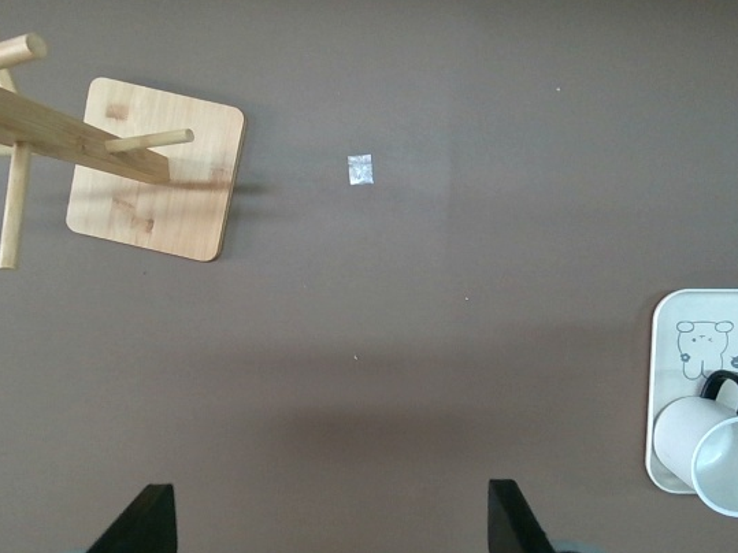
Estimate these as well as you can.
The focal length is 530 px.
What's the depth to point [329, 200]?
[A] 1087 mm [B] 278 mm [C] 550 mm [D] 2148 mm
C
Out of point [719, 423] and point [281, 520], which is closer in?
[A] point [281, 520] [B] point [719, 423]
B
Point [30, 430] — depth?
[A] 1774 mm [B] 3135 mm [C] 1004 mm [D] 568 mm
D
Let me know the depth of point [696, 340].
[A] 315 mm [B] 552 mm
B
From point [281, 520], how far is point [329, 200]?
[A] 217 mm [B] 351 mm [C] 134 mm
B
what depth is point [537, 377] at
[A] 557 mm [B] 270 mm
A
